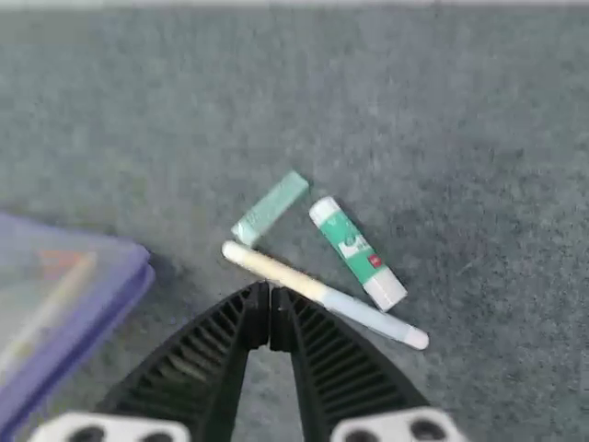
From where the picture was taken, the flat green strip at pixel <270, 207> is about 30.0 centimeters away.
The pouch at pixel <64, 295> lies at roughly 27.6 centimeters from the camera.
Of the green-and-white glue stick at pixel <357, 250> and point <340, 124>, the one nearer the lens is the green-and-white glue stick at pixel <357, 250>.
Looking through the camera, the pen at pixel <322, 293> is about 27.2 centimeters away.
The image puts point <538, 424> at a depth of 25.2 centimeters.
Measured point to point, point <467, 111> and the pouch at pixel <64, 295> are 32.7 centimeters apart.
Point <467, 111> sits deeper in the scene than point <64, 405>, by 8.5 centimeters.
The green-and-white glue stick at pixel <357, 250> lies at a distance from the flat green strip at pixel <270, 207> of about 7.2 centimeters.
